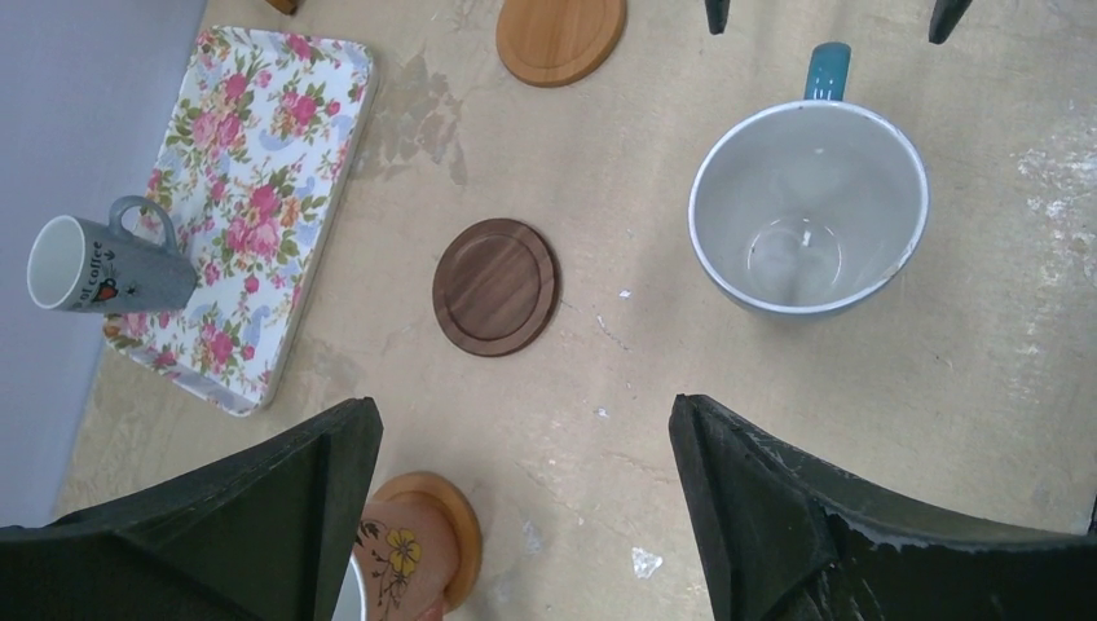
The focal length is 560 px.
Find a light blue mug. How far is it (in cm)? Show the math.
Location: (101, 271)
Endpoints: (108, 218), (114, 312)
Apparent span = √((114 - 108)² + (312 - 218)²) = 94 px
Physical span ≈ 7.0 cm
Distance = focal length × physical span / apparent span = 560 × 7.0 / 94 = 41.7 cm
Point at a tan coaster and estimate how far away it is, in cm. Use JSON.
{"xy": [558, 35], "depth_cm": 36.4}
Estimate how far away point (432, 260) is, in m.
0.39
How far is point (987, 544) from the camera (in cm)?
4.5
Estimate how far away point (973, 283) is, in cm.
26.7
